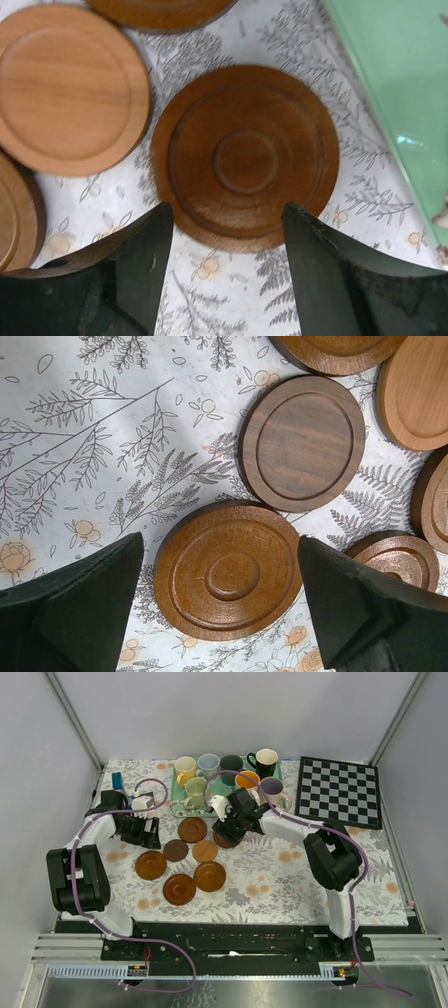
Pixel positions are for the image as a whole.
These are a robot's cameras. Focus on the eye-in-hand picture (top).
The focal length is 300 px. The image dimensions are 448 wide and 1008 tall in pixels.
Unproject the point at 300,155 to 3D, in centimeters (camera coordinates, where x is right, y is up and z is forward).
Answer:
(4.4, 0.8, 17.6)

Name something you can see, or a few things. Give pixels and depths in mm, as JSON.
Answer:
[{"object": "green tray", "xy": [412, 77], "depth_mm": 177}]

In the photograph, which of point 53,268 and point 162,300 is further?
point 162,300

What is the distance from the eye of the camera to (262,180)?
0.179 m

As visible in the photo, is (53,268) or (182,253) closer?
(53,268)

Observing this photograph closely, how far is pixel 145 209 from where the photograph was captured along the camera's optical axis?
0.608 ft

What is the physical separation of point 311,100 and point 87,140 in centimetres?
12.7

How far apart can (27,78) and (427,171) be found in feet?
0.788

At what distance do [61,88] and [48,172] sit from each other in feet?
0.153

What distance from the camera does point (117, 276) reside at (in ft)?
0.251

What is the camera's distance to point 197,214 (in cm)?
17.9

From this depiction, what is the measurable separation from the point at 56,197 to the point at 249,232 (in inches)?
4.58

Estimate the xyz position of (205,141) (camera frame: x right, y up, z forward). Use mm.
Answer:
(-10, 15, 172)

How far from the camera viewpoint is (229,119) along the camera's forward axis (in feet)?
0.560

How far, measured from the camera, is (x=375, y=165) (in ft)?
0.625

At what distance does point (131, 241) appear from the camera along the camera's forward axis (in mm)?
94

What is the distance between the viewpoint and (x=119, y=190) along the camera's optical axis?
18.2cm
